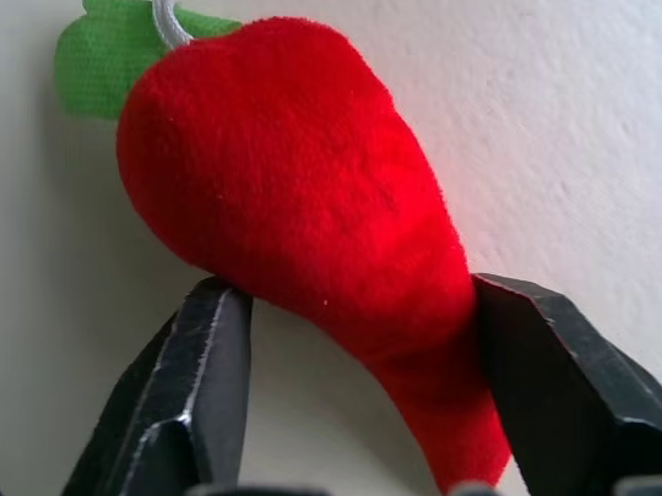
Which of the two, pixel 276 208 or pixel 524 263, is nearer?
pixel 276 208

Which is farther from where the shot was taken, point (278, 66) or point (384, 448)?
point (384, 448)

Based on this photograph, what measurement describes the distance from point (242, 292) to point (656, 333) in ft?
0.306

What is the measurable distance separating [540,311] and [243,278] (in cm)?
4.6

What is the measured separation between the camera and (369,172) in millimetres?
78

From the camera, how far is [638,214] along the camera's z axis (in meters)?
0.106

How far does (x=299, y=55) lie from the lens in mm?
82

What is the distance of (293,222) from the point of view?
7.3cm

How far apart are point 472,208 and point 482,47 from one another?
1.39 inches

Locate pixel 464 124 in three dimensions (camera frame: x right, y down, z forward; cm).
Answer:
(2.9, -2.7, 10.6)

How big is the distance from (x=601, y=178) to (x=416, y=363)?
60 mm

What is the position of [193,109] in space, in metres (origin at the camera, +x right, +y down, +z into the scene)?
(-0.022, -0.022, 0.076)

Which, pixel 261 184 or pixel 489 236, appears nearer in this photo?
pixel 261 184

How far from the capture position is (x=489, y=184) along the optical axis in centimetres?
10.8

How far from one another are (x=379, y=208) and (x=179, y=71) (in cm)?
4.0

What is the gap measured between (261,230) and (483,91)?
6.3cm

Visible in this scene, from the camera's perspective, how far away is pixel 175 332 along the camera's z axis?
0.231 ft

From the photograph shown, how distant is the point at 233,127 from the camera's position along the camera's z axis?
0.249ft

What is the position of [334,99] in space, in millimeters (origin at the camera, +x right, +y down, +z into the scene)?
(1, -24, 79)

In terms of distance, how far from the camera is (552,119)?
0.104 m

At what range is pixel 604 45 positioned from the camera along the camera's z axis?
0.101 metres
